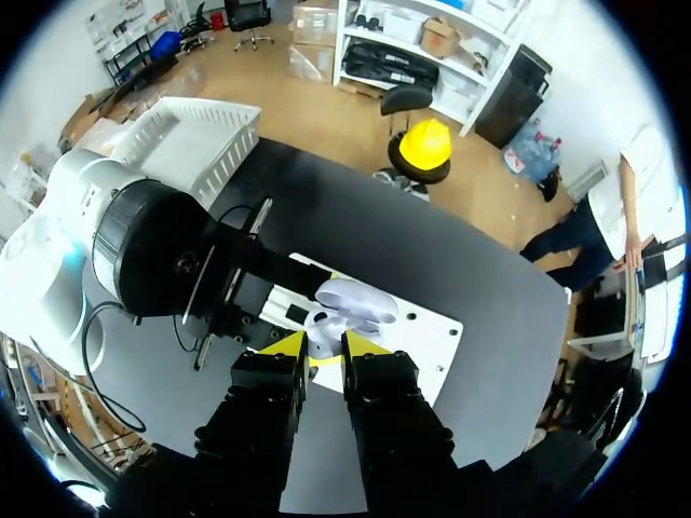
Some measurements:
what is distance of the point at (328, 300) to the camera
The point at (328, 300) lies at roughly 12.2 centimeters from the camera.
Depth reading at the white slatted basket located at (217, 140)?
The white slatted basket located at (217, 140) lies at roughly 40.0 centimeters from the camera.
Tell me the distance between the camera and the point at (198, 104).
In this image, the depth of the point at (198, 104) is roughly 35.3 centimeters.
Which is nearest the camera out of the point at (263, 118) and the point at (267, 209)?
Between the point at (263, 118) and the point at (267, 209), the one closer to the camera is the point at (267, 209).
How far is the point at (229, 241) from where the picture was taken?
The distance from the camera to the point at (229, 241) is 13.3 centimeters.
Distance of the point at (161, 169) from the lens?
The point at (161, 169) lies at roughly 37.6 centimeters from the camera.
